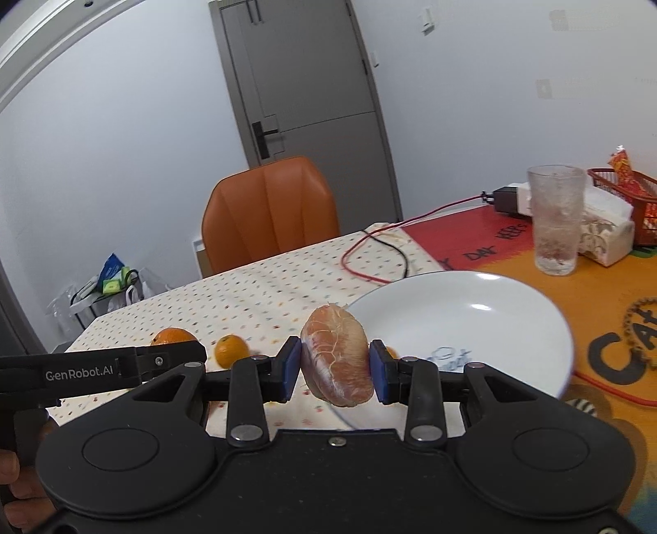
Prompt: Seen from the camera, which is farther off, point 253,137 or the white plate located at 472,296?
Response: Point 253,137

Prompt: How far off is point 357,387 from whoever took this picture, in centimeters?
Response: 11.5 cm

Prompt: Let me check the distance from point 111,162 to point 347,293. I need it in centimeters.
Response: 208.6 cm

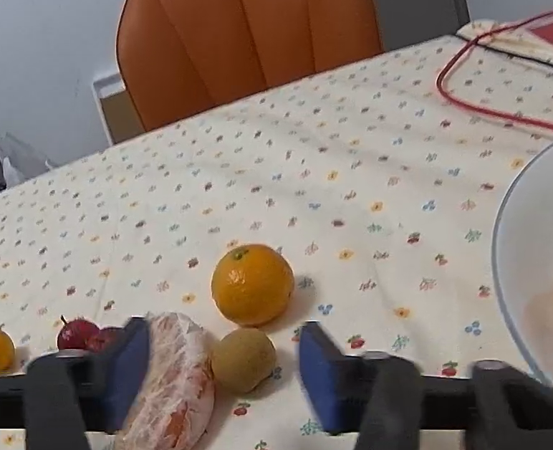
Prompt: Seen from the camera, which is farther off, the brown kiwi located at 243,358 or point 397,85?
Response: Point 397,85

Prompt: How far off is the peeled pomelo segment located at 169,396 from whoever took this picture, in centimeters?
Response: 21.1 cm

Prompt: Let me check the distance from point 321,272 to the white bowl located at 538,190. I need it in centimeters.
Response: 11.7 cm

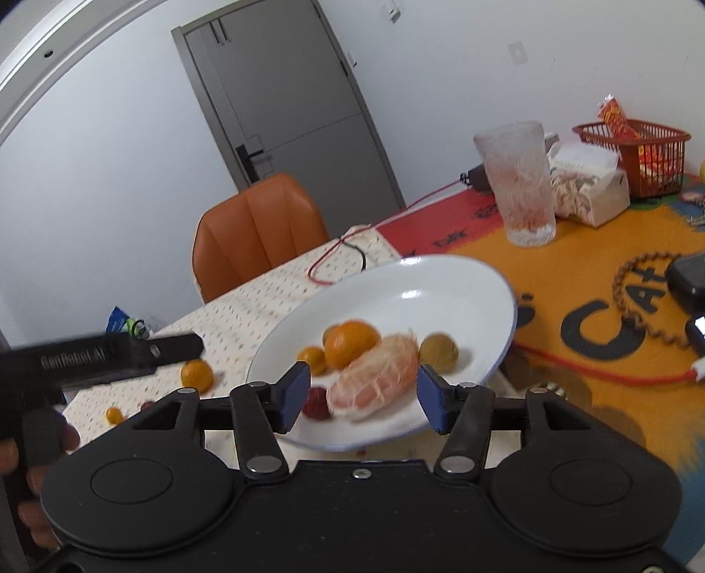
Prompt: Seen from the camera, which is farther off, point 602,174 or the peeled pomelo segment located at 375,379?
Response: Point 602,174

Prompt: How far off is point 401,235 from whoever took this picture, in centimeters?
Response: 51.1 cm

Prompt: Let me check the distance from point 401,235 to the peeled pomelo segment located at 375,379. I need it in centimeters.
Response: 34.1 cm

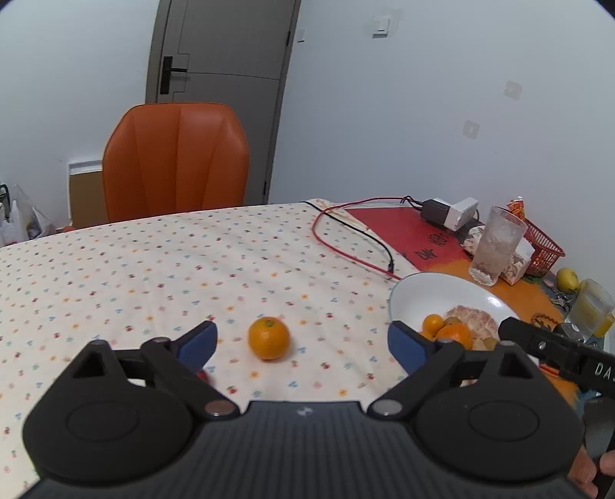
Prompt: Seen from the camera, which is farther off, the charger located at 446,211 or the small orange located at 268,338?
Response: The charger

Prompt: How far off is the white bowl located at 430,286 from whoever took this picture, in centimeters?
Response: 35.0 cm

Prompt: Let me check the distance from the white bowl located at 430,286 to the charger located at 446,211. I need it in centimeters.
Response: 31.2 cm

